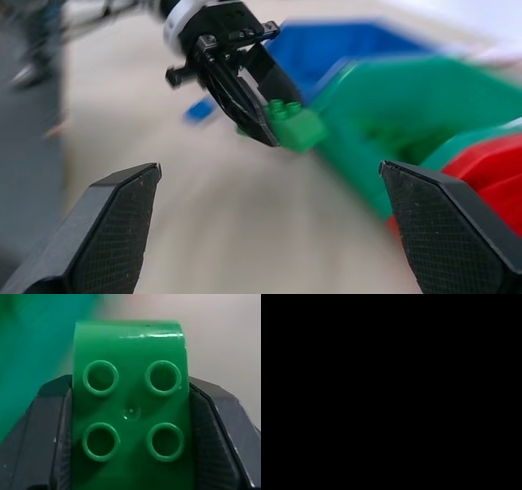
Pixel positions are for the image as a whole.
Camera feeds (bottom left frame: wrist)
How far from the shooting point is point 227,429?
6.7cm

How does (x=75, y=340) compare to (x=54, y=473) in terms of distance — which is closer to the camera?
(x=54, y=473)

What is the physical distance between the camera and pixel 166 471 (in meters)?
0.080

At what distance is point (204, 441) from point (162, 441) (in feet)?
0.037

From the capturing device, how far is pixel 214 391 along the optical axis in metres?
0.080

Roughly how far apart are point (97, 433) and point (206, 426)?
0.026 m

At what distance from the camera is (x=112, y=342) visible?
0.086m

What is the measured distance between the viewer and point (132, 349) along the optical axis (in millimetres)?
85

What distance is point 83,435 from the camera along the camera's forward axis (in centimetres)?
8.0

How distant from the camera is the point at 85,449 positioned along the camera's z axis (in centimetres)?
7.9

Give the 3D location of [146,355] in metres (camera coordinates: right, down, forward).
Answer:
(0.004, -0.009, 0.085)

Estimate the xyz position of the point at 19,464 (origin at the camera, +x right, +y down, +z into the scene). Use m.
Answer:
(-0.020, 0.013, 0.060)

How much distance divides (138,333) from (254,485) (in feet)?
0.153

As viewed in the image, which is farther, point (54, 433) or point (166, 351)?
point (166, 351)

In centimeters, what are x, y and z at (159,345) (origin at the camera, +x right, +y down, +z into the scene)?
(0.7, -1.2, 8.6)

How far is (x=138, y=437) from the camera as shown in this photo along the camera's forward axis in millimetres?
81

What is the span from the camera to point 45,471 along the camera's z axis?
0.059 metres
